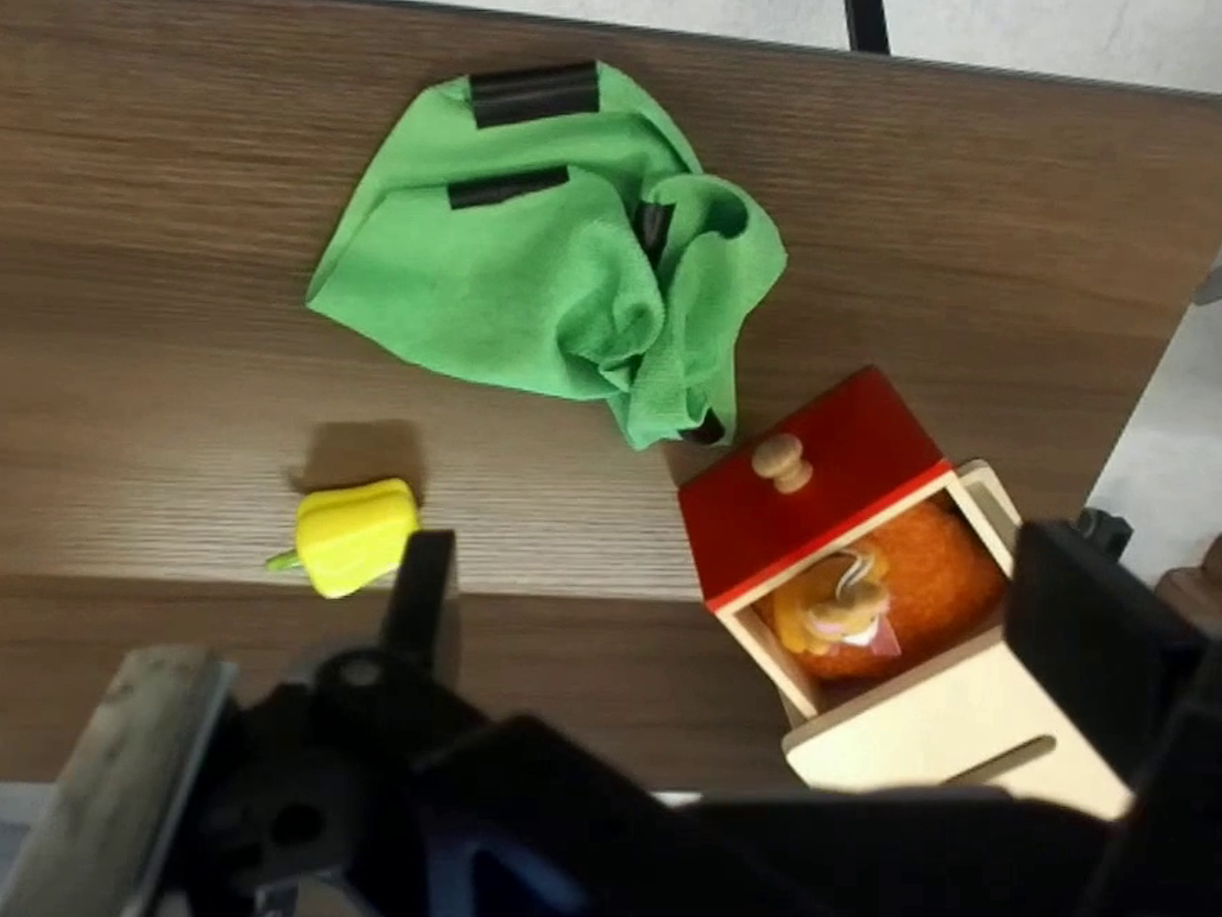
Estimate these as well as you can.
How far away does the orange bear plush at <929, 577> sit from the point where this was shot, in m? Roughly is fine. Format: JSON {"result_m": 0.46}
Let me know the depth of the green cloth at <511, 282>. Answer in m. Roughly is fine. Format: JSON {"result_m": 0.43}
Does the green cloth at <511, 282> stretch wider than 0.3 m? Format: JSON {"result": false}
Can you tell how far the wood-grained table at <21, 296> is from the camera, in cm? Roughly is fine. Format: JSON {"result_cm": 44}
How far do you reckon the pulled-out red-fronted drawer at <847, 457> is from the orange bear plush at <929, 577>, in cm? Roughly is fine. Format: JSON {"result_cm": 7}
